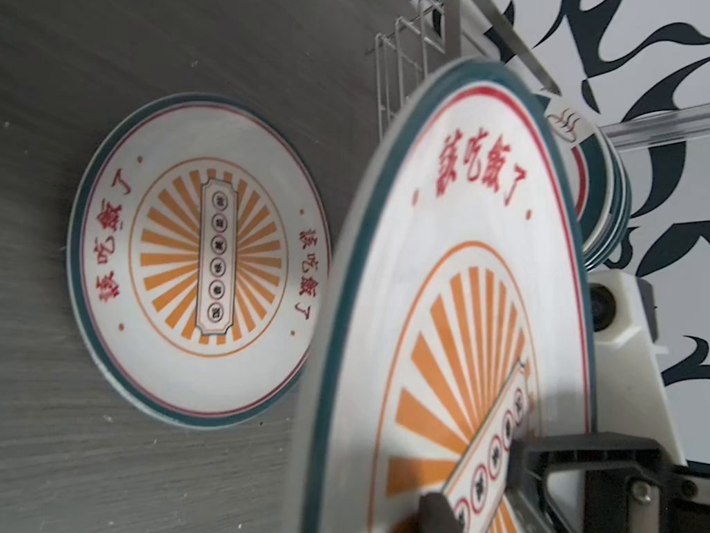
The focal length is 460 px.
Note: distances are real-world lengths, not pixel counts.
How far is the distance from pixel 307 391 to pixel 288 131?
1.022ft

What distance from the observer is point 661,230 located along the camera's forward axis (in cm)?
71.9

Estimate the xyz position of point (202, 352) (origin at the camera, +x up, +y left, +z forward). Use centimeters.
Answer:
(-4.6, 8.7, 26.9)

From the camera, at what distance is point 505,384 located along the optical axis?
14.3cm

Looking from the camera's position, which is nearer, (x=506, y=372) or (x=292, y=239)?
(x=506, y=372)

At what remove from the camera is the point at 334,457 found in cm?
6.4

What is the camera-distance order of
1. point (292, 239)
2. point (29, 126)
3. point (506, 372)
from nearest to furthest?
point (506, 372) < point (29, 126) < point (292, 239)

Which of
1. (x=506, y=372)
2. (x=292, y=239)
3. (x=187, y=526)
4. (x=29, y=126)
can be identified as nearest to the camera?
(x=506, y=372)

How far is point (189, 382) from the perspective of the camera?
0.257 meters

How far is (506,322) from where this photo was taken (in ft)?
0.472

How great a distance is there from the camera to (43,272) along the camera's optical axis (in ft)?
0.727

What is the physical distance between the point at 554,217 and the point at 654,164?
2.387 ft

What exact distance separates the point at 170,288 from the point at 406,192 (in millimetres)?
208

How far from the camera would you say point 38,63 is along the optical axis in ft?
0.731

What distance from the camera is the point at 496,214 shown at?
0.134 metres

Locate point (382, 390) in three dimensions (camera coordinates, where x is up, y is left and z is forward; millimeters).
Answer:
(-21, -5, 85)

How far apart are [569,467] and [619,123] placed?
77.3cm

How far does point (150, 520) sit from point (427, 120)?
262 mm

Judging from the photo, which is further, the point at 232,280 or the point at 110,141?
the point at 232,280

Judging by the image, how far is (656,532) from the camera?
6.48 inches

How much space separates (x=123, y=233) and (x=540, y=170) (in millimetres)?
197

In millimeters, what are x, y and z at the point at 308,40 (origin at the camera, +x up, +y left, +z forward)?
(172, 36, 375)

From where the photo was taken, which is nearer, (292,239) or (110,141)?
(110,141)
